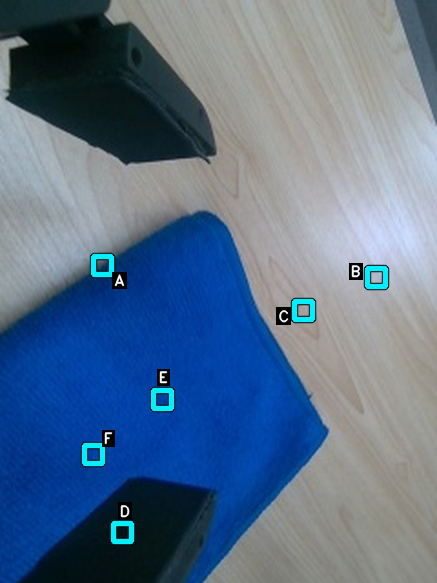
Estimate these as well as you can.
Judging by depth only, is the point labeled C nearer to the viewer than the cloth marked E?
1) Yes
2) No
2)
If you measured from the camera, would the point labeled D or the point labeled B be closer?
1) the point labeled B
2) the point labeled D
2)
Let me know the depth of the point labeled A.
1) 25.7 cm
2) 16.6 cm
2)
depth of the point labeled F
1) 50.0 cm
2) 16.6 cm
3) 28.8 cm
2)
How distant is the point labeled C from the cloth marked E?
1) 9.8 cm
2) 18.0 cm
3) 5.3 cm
1)
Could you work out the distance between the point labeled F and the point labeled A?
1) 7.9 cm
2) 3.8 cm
1)
